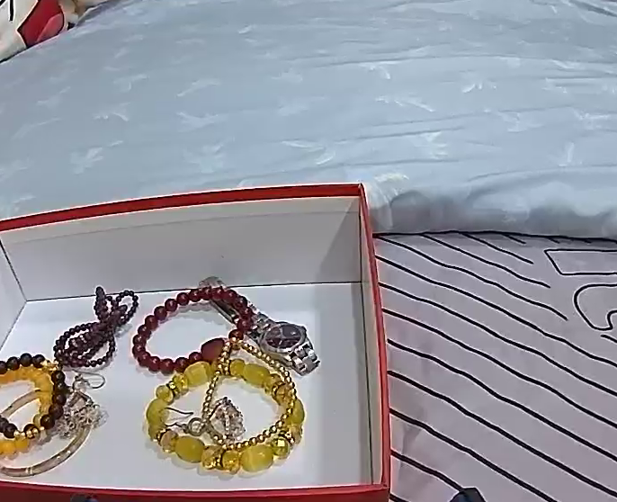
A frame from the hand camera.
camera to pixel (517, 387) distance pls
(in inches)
Approximately 10.0 in.
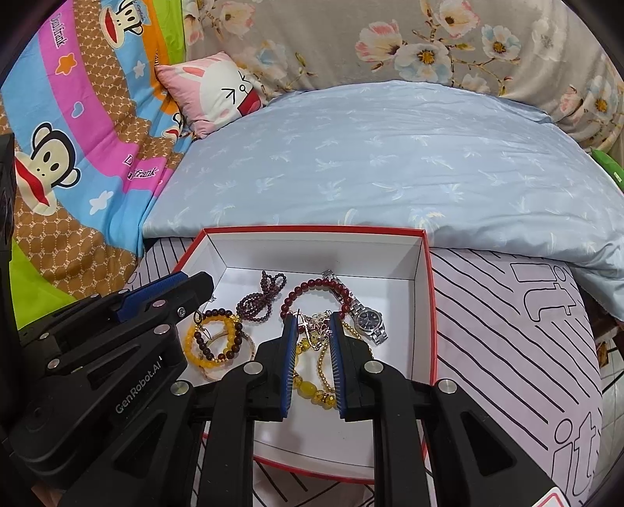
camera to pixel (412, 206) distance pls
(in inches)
Approximately 9.8 in.
